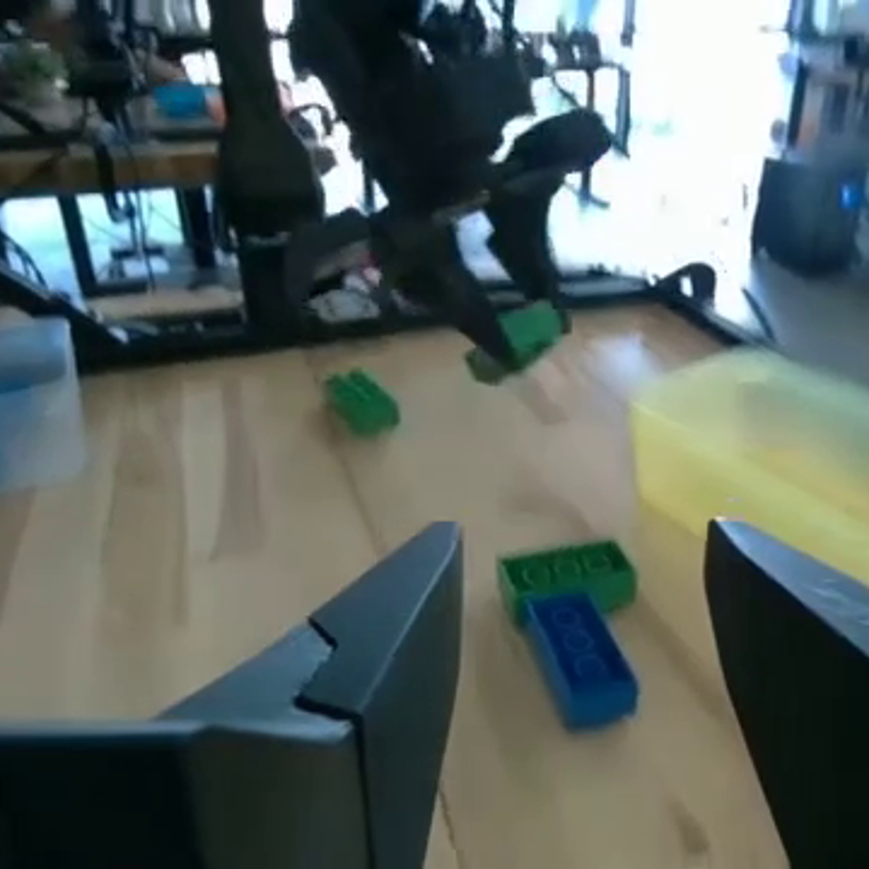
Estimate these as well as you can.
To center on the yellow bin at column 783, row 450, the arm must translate right.
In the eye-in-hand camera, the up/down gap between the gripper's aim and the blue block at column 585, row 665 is sixteen centimetres down.
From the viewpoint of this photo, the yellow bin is fifty-two centimetres away.
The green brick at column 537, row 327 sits thirty centimetres from the gripper's fingertips.
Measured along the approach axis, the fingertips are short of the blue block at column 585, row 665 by eighteen centimetres.
